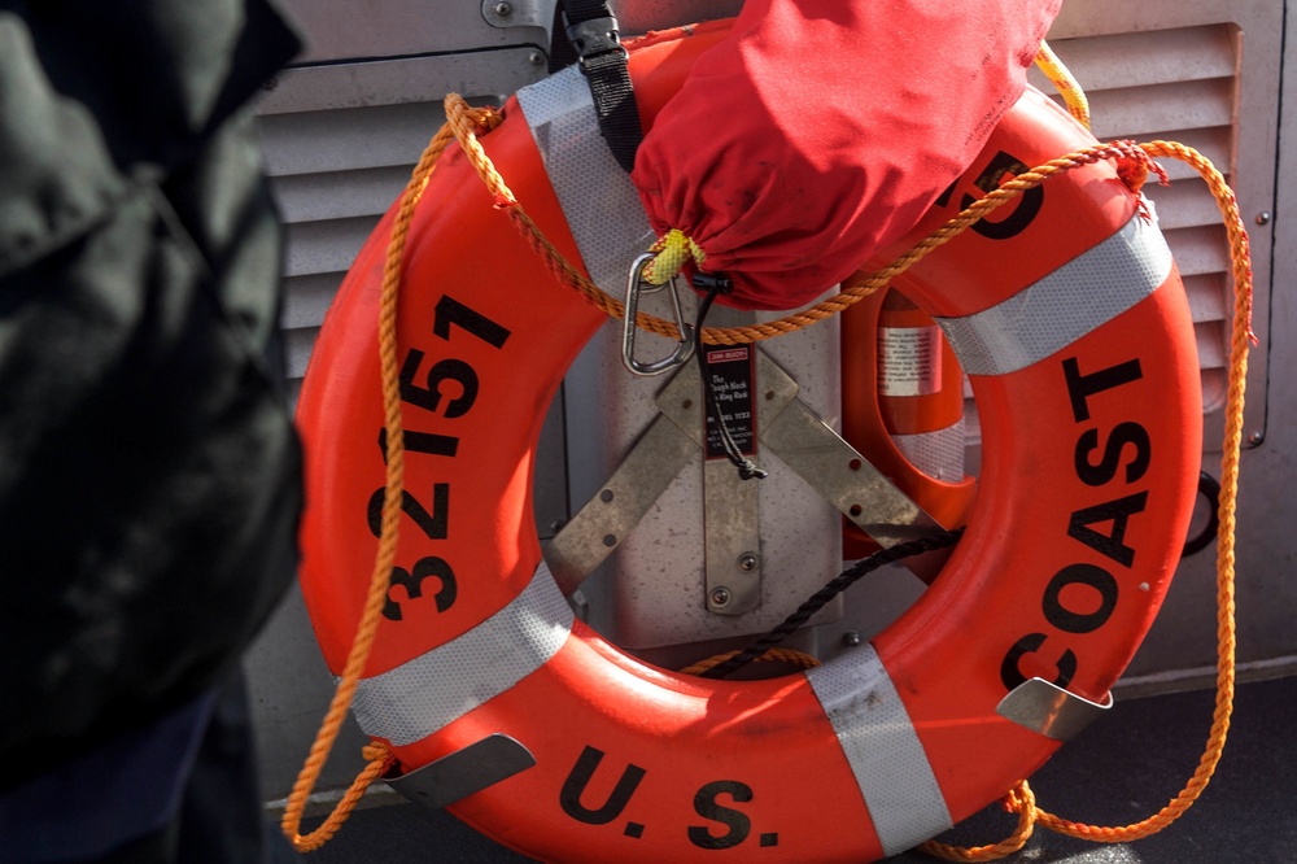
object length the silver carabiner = 0.09 meters.
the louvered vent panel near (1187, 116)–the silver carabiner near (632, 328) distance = 0.75 meters.
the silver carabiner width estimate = 0.05 meters.
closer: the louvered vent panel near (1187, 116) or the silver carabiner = The silver carabiner.
